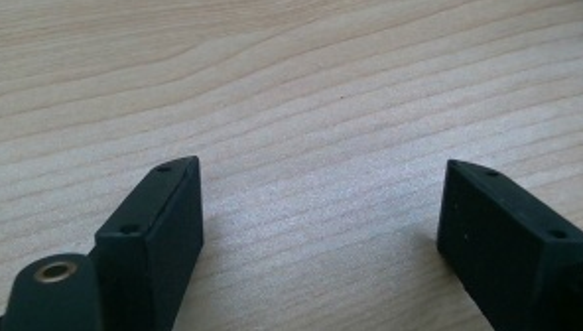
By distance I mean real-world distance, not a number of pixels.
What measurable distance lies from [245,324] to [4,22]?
131 mm

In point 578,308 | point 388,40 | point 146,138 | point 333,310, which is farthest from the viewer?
point 388,40

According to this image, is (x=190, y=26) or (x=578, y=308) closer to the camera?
(x=578, y=308)

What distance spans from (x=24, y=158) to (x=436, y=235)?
114mm

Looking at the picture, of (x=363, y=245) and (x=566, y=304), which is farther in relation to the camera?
(x=363, y=245)

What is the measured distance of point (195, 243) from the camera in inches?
3.65

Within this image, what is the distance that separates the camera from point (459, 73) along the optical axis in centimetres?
13.9

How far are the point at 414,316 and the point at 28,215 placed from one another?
0.101 m

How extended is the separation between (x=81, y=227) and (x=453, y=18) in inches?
5.39

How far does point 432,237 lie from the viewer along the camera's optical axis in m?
0.111

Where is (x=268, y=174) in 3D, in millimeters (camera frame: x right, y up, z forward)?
(-6, -2, 119)

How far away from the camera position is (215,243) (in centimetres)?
10.8

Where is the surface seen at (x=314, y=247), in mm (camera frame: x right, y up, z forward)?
(6, -21, 109)

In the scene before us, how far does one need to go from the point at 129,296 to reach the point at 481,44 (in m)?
0.135

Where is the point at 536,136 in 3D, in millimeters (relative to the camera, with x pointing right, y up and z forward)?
(72, 8, 127)

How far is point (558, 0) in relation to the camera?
6.20 inches

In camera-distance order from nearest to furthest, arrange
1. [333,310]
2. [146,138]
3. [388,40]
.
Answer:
[333,310] → [146,138] → [388,40]

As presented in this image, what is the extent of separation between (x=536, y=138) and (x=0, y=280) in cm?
14.9

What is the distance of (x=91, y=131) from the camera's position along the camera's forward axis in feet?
0.405

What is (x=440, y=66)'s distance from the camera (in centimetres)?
14.0

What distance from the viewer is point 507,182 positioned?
8.2 cm

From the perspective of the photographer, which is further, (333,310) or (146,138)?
(146,138)

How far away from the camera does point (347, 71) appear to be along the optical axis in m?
0.138
